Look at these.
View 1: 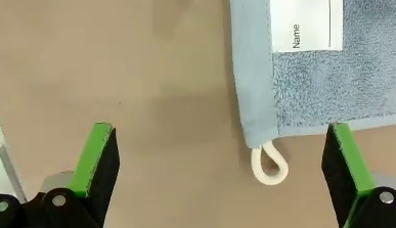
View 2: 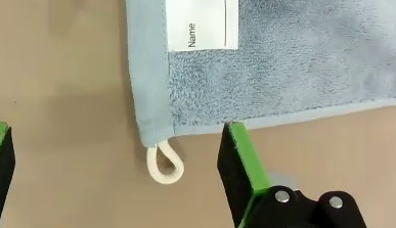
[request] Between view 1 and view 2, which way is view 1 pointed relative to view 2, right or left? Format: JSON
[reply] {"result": "left"}
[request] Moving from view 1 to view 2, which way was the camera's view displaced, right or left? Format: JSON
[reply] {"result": "right"}
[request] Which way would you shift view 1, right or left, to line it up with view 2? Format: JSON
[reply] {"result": "left"}
